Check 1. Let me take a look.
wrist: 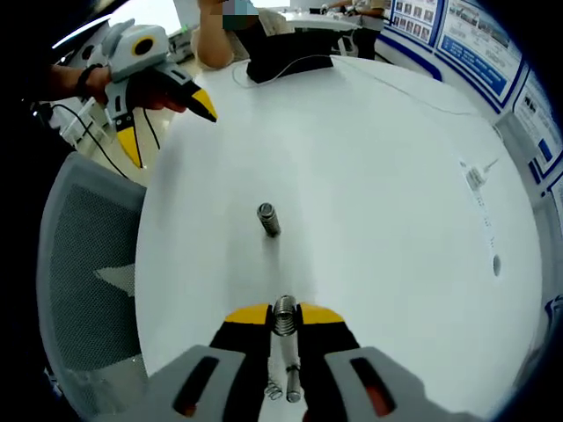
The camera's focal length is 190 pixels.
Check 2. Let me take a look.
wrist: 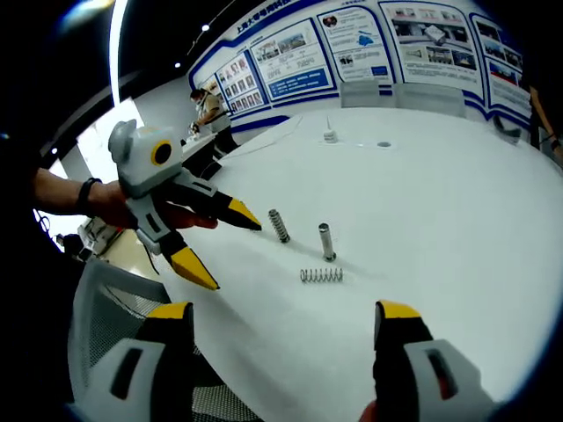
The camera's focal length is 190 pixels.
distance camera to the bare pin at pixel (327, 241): 0.21 m
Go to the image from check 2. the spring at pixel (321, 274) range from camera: 0.22 m
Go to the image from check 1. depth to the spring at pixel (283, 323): 0.10 m
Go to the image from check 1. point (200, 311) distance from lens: 0.17 m
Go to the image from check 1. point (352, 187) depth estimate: 0.22 m
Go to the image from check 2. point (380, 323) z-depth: 0.08 m
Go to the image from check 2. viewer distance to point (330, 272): 0.22 m
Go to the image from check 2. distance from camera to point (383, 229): 0.24 m
